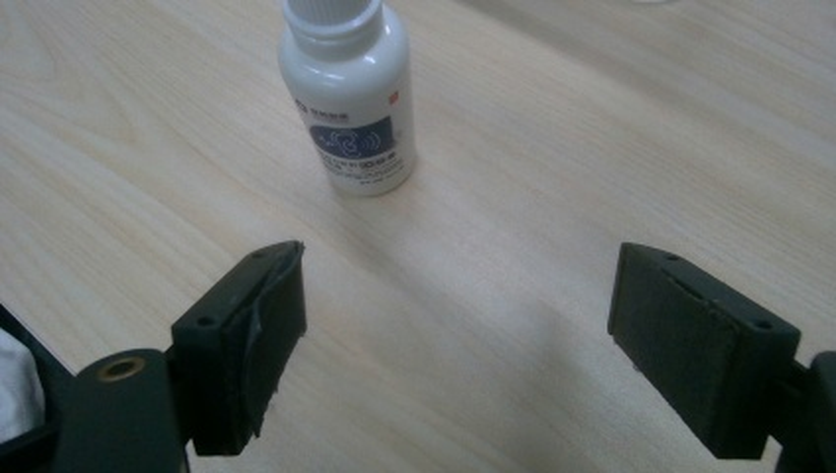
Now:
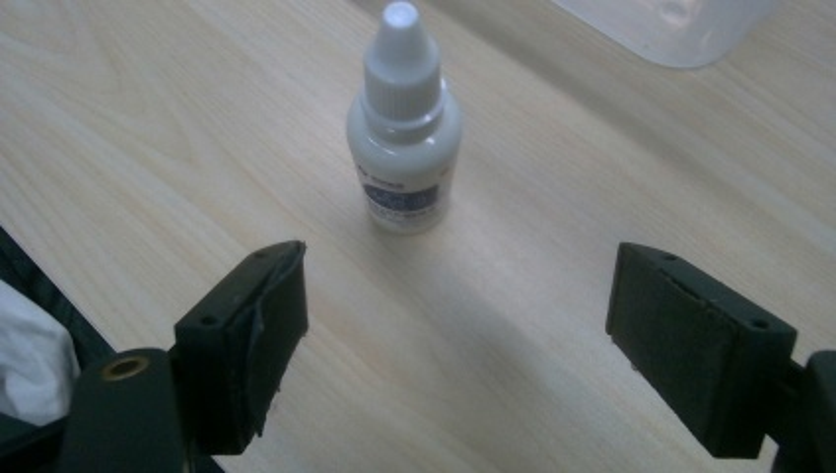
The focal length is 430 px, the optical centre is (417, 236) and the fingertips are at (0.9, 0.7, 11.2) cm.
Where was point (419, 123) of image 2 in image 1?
[350, 26]
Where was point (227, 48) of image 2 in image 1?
[171, 25]
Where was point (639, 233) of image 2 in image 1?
[630, 172]
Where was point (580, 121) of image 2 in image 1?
[553, 63]
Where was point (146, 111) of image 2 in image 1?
[84, 94]
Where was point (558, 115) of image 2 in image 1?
[529, 60]
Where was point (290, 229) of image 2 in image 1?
[244, 202]
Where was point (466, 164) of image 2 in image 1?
[430, 116]
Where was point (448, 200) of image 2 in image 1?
[413, 152]
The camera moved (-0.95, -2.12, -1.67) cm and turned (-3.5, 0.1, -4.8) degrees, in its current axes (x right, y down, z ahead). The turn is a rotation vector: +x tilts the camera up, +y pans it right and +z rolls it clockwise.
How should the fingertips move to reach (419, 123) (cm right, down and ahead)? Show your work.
In image 1: (350, 26)
Lens distortion: small
With the camera's turn undone = (350, 26) rotated by (3.5, -0.1, 4.8) degrees = (367, -13)
Parallax in y = -13 - 123 = -136 px
Pixels from centre = -13 - 236 = -249 px
Depth = (focal length * move down - pixels from centre * move ahead) / parallax = (430 * (-2.12) - (-249) * (-1.67)) / (-136) = (-911.6 - 415.83) / (-136) = -1327.43 / (-136) = 9.8 cm
Right of the camera = (x - centre x) * depth / focal length = (419 - 417) * 9.8 / 430 = 0.0 cm
Down from the camera = (y - centre y) * depth / focal length = (123 - 236) * 9.8 / 430 = -2.6 cm
Offset = (right, down, depth) - fingertips = (0.0, -2.6, 9.8) - (0.9, 0.7, 11.2) = (-0.9, -3.3, -1.4) cm
Is that point where the fingertips would close? no
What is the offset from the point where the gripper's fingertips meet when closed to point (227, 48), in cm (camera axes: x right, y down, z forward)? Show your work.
In image 1: (171, 25)
Lens distortion: small
With the camera's turn undone = (171, 25) rotated by (3.5, -0.1, 4.8) degrees = (182, -30)
Parallax in y = -30 - 48 = -78 px
Pixels from centre = -30 - 236 = -266 px
Depth = (focal length * move down - pixels from centre * move ahead) / parallax = (430 * (-2.12) - (-266) * (-1.67)) / (-78) = (-911.6 - 444.22) / (-78) = -1355.82 / (-78) = 17.4 cm
Right of the camera = (x - centre x) * depth / focal length = (227 - 417) * 17.4 / 430 = -7.7 cm
Down from the camera = (y - centre y) * depth / focal length = (48 - 236) * 17.4 / 430 = -7.6 cm
Offset = (right, down, depth) - fingertips = (-7.7, -7.6, 17.4) - (0.9, 0.7, 11.2) = (-8.6, -8.3, 6.2) cm
Is that point where the fingertips would close? no
